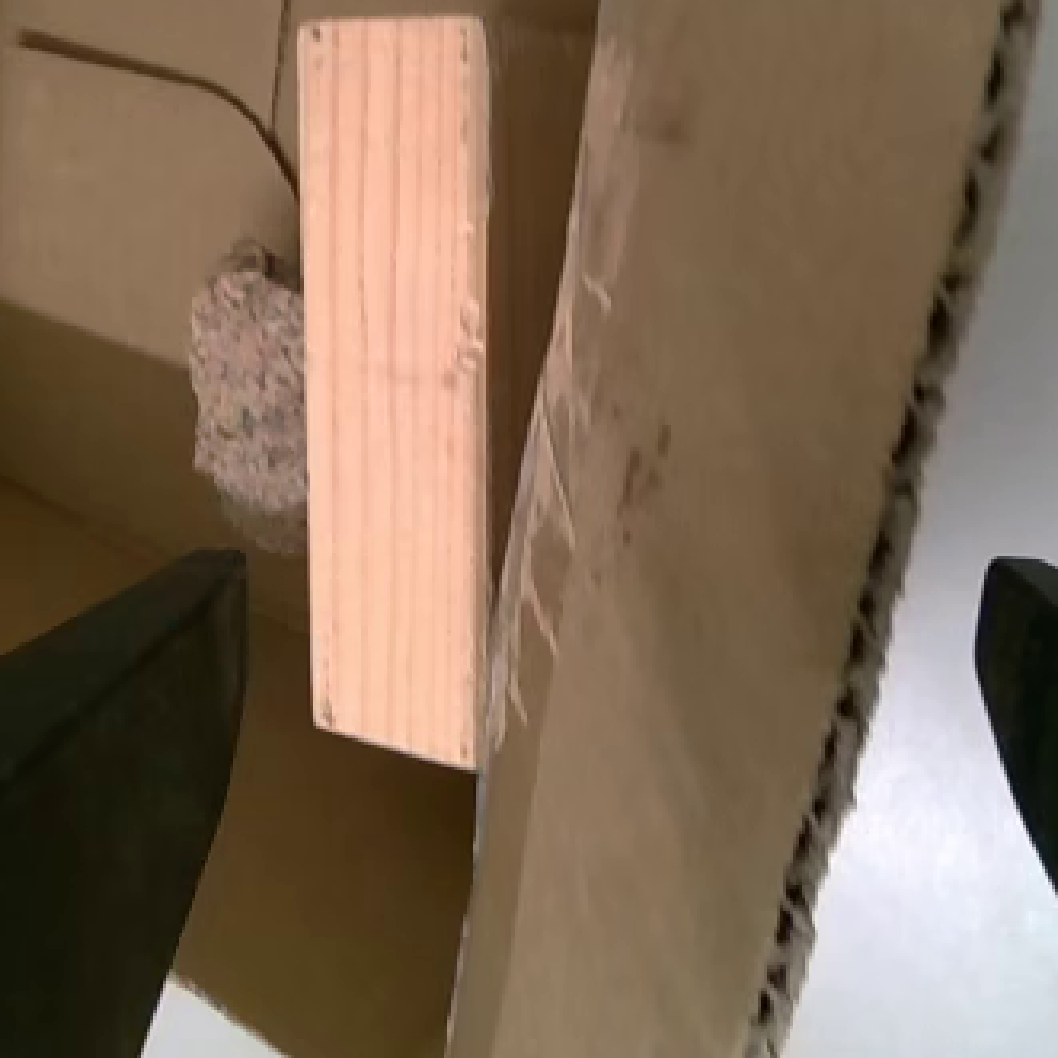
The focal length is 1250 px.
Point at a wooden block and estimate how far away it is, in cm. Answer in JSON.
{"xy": [439, 119], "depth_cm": 19.4}
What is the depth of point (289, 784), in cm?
25.8
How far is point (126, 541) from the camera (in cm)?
33.8
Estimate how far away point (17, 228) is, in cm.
33.6
